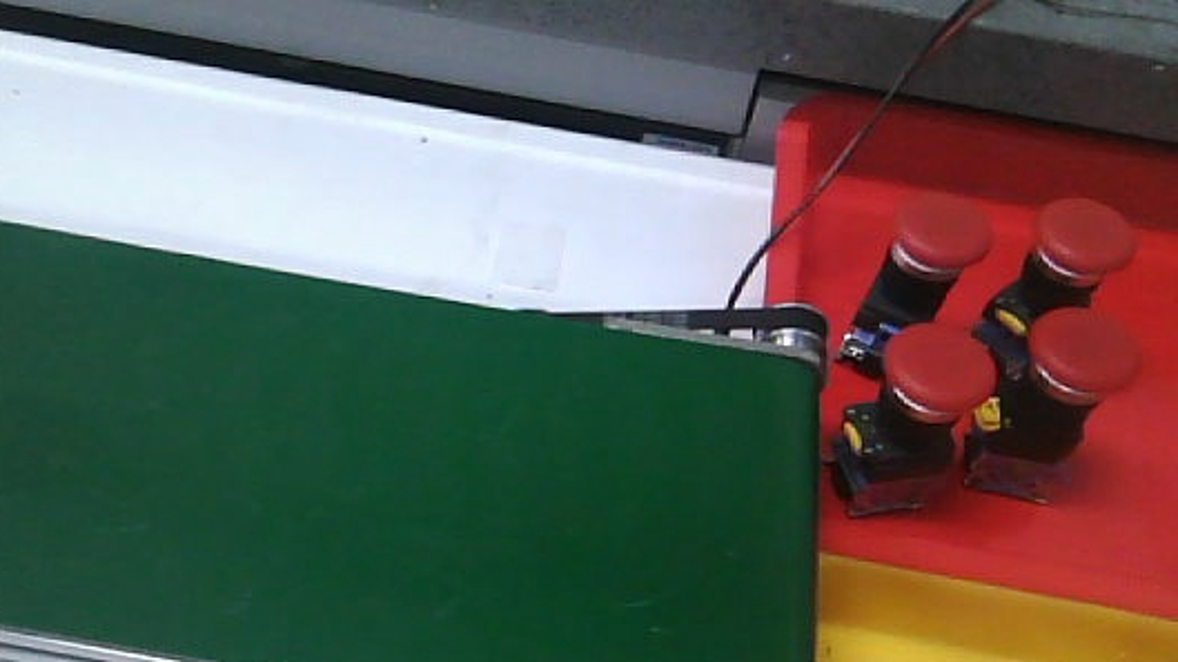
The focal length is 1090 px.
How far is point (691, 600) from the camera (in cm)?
32.6
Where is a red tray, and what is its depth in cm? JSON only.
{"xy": [1143, 531], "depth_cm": 43.1}
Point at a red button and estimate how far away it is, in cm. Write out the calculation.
Location: (940, 366)
Edges: (912, 328), (966, 409)
Span in the image = sqrt((966 - 912)^2 + (409 - 328)^2) = 97 px
Actual span ≈ 3.4 cm
Depth = focal length * actual span / span in the image = 1090 * 3.4 / 97 = 38.2 cm
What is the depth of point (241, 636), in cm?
31.1
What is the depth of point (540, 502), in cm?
34.2
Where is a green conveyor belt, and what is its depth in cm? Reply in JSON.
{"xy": [435, 500], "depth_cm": 34.0}
